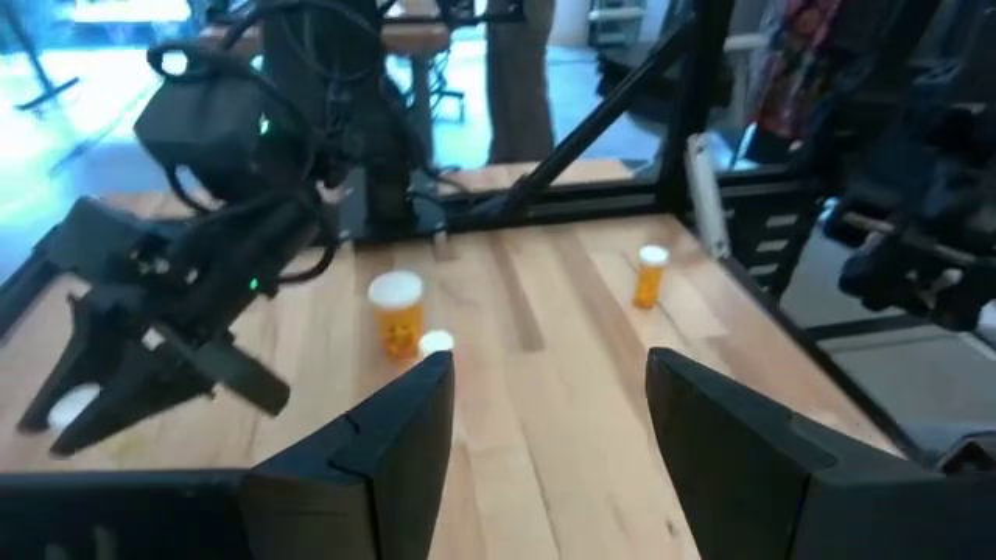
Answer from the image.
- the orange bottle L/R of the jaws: Left
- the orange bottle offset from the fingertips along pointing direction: 11.3 inches
